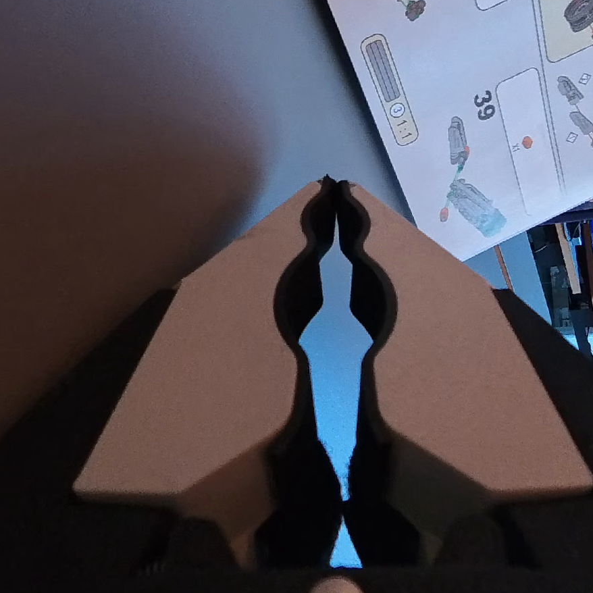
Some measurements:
How far is point (29, 462) from me, looking through this camera? (Unit: cm) A rough figure will do. 7 cm.
How far is point (49, 533) from me, looking through this camera? (Unit: cm) A rough figure will do. 7 cm.
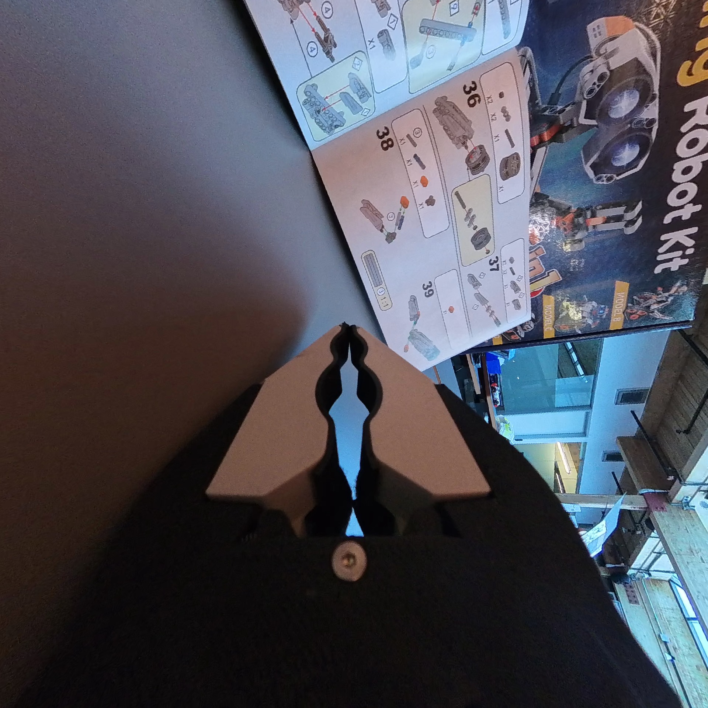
How far is point (97, 631) from me, looking through this camera? (Unit: cm) A rough figure will do. 5 cm.
How far is point (591, 13) from me, looking through this camera? (Unit: cm) A rough figure will do. 15 cm.
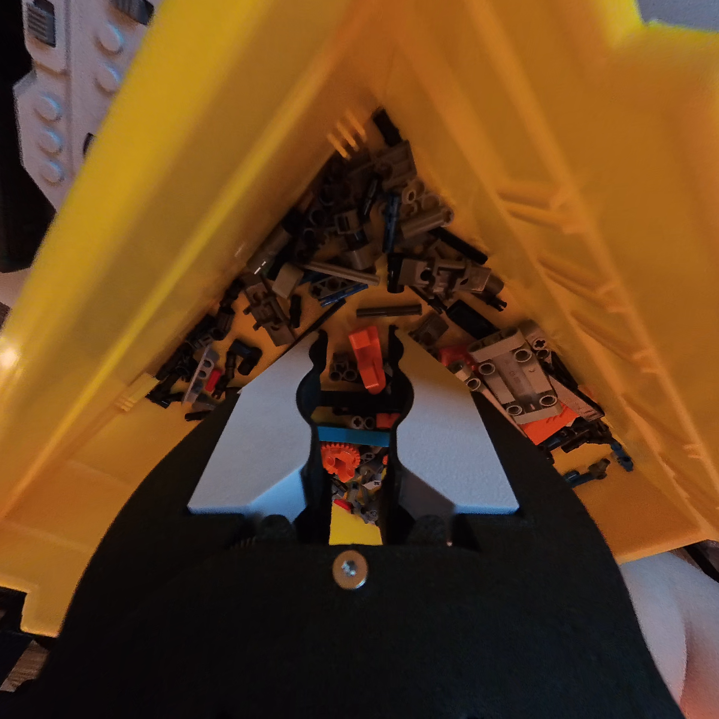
How far is point (604, 380) from me, looking through this camera? (Unit: cm) A rough figure will do. 12 cm.
How far is point (500, 460) from me, looking through this camera? (Unit: cm) A rough figure will do. 7 cm.
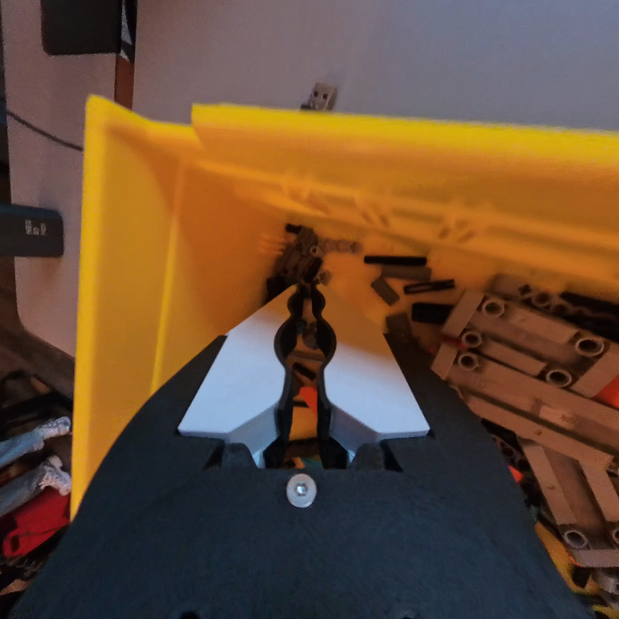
How far is point (546, 326) from me, looking through this camera? (Unit: cm) A rough figure will do. 10 cm.
How far is point (23, 545) from me, looking through this camera? (Unit: cm) A rough figure will do. 158 cm.
